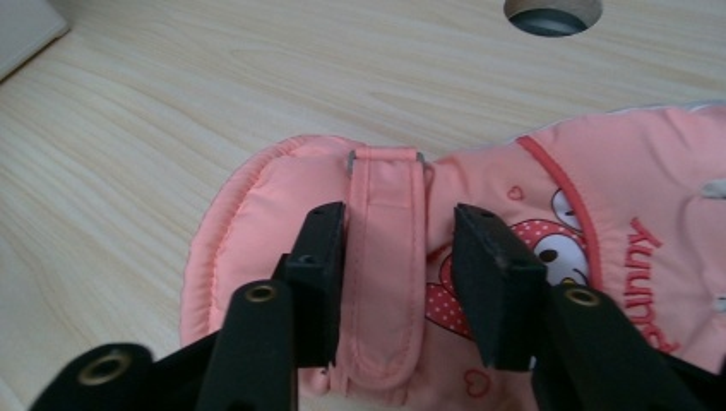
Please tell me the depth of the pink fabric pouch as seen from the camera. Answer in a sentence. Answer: It's 0.097 m away.
